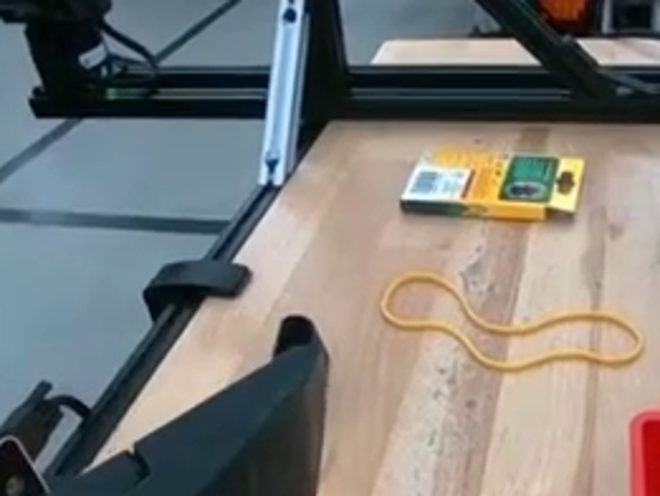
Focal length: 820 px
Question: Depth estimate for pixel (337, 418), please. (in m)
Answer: From where the picture was taken, pixel (337, 418) is about 0.404m away.

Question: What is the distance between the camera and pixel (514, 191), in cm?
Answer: Seen from the camera, pixel (514, 191) lies at a depth of 53.6cm.

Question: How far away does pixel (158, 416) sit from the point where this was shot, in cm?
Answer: The range from the camera to pixel (158, 416) is 42.8cm.

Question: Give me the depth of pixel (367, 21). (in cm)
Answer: The range from the camera to pixel (367, 21) is 317.6cm.

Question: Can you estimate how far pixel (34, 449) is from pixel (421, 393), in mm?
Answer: The estimated distance from pixel (34, 449) to pixel (421, 393) is 178mm.

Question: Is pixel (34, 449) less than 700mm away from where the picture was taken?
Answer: yes

